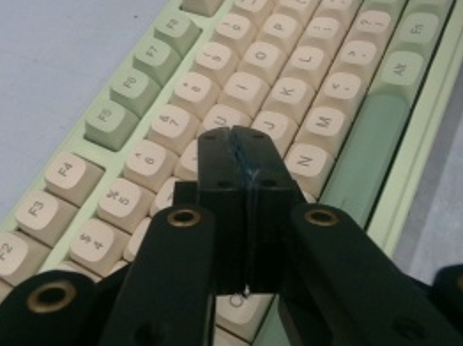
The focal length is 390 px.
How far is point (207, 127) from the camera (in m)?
0.157
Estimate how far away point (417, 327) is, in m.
0.053
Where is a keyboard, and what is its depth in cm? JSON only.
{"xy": [313, 57], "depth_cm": 16.4}
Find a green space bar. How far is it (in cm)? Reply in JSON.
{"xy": [357, 179], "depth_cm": 13.7}
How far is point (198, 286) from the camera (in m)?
0.061
